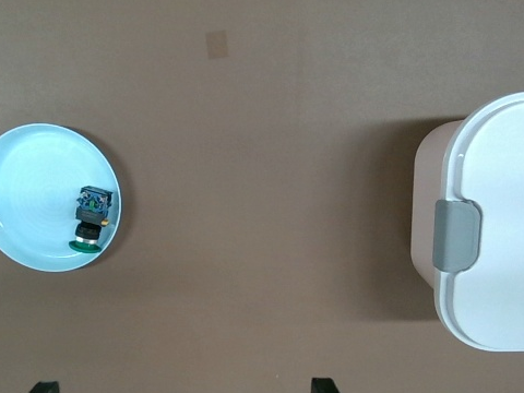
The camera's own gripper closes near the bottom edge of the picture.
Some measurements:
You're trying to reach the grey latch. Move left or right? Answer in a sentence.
I'm going with right.

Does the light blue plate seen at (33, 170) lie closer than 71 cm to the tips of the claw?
yes

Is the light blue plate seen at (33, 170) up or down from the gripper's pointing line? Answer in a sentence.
Go up.

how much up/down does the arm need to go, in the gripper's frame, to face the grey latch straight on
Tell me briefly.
5 cm up.

